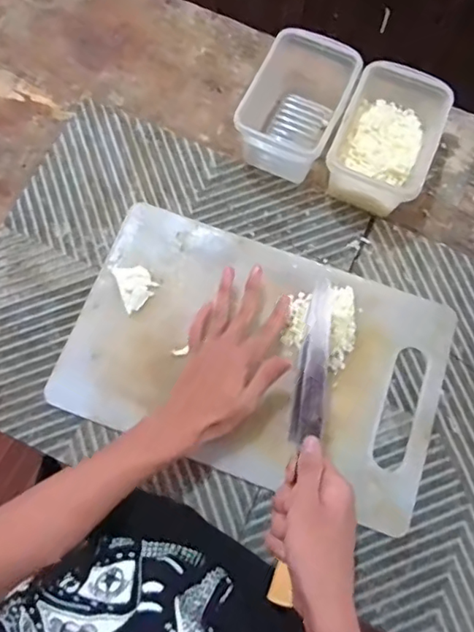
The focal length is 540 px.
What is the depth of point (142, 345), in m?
0.585
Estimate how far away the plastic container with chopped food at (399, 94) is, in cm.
63.7
